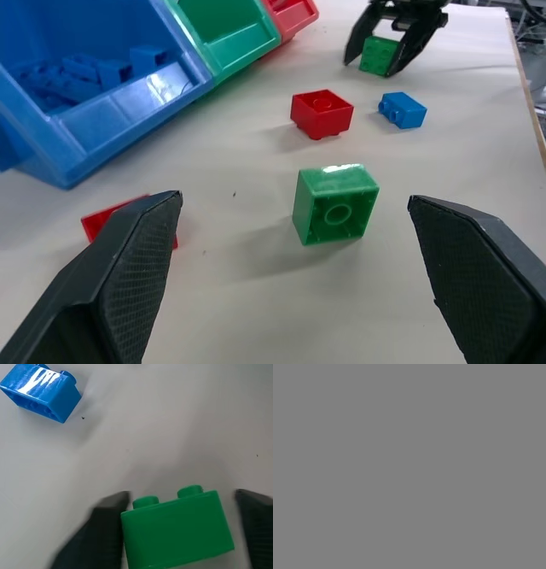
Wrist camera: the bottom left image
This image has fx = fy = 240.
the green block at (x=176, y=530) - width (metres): 0.022
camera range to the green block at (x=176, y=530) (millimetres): 85
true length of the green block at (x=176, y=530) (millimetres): 37
